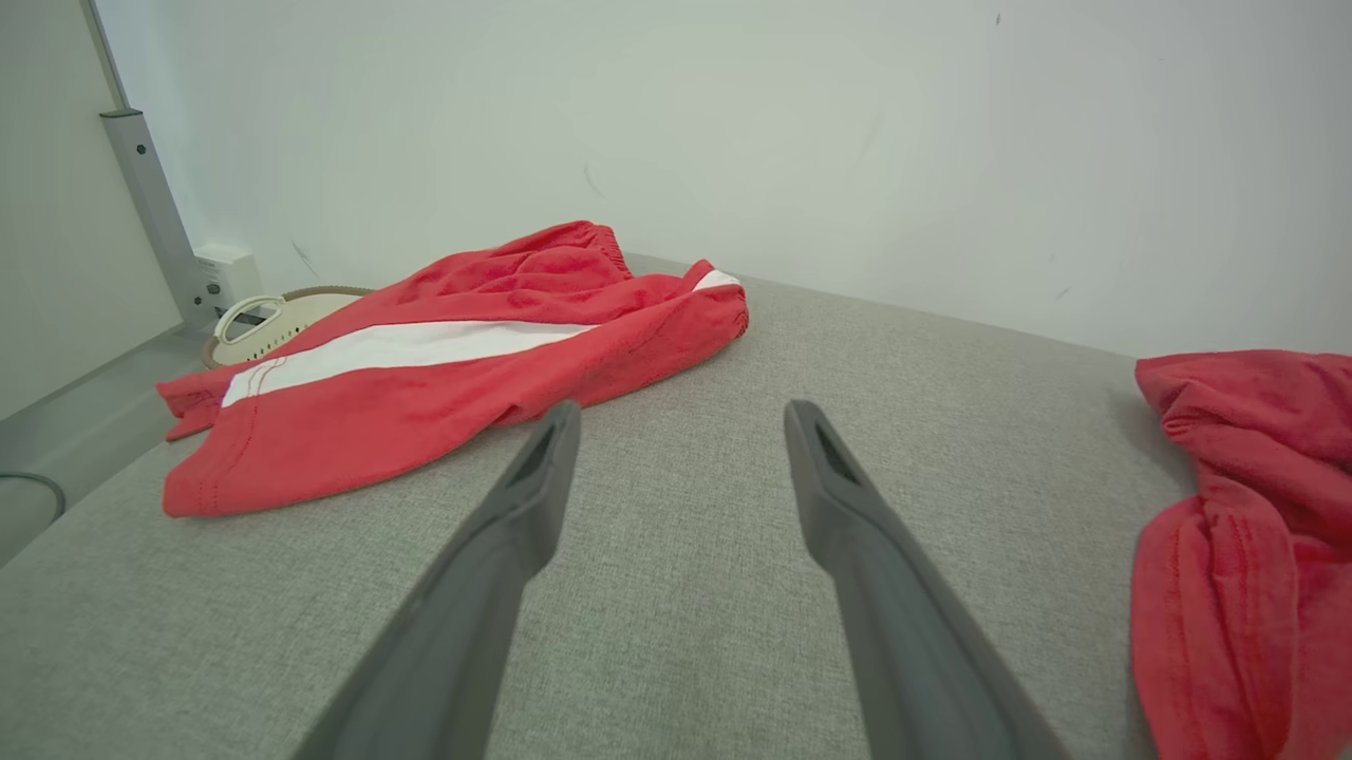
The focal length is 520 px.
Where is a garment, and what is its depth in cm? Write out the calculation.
Pixel: (523, 325)
Edges: (203, 444), (708, 263)
Size in the image = sqrt((708 - 203)^2 + (444 - 263)^2) = 536 px
Actual size ≈ 27.7 cm
Distance = focal length * actual size / size in the image = 520 * 27.7 / 536 = 26.9 cm
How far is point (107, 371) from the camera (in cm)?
65.4
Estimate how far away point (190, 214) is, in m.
0.752
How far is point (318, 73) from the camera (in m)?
0.618
